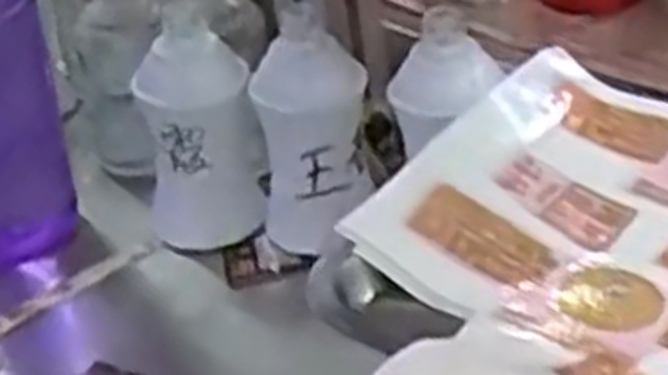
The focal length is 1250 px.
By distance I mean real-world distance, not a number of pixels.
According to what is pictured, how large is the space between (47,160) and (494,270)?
23.0cm

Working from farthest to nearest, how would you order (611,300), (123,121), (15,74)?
(123,121) → (15,74) → (611,300)

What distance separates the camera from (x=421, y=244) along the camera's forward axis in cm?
49.8

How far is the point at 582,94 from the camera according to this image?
0.56 m

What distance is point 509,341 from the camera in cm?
45.9

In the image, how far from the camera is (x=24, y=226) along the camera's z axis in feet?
1.96

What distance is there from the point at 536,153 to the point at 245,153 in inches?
5.67

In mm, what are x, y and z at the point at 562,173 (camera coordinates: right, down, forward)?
(97, -6, 529)

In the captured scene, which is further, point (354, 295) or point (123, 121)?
point (123, 121)

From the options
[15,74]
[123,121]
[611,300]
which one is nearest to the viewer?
[611,300]

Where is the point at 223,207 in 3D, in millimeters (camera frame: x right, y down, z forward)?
(-53, 9, 606)

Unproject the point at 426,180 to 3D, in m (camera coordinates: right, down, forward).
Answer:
(0.038, -0.003, 0.519)

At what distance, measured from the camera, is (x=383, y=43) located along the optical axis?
0.65 m

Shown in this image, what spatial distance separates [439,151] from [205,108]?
0.396 ft

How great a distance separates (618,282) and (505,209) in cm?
5.6

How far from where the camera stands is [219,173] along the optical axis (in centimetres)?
60.1

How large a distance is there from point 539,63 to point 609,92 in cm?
3.4

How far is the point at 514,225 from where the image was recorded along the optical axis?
1.673ft

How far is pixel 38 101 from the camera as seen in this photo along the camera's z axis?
590mm

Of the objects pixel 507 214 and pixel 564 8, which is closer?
pixel 507 214

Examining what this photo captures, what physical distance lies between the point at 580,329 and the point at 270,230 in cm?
19.8

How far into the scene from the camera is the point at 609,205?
51.6 cm
